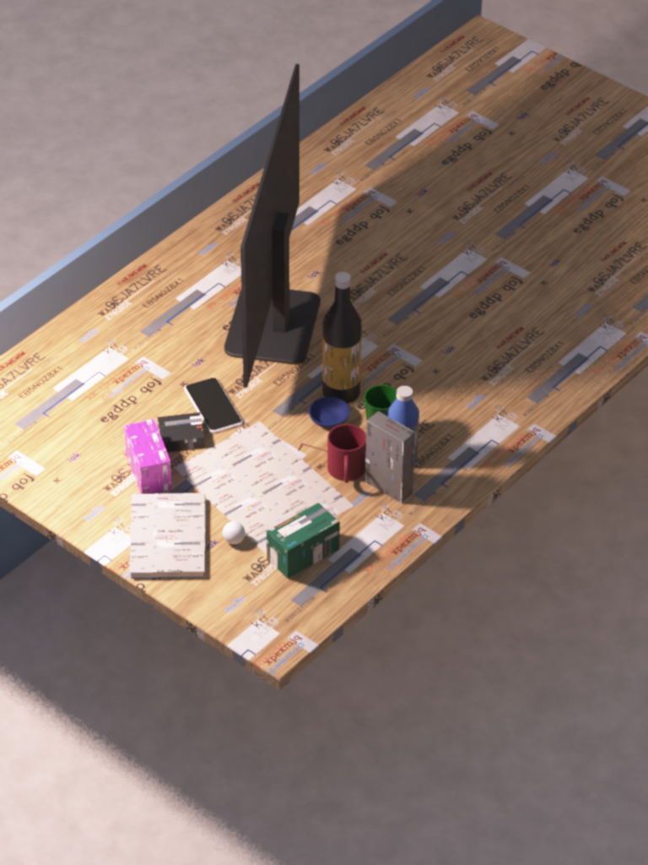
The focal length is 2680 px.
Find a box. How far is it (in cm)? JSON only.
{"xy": [148, 457], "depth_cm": 511.1}
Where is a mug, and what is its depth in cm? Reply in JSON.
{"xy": [346, 452], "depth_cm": 512.7}
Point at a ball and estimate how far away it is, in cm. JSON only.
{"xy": [234, 532], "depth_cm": 502.9}
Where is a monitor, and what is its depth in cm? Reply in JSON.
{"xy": [267, 260], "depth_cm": 529.8}
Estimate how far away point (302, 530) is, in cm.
498.1
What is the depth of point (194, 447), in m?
5.237
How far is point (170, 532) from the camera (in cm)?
505.6
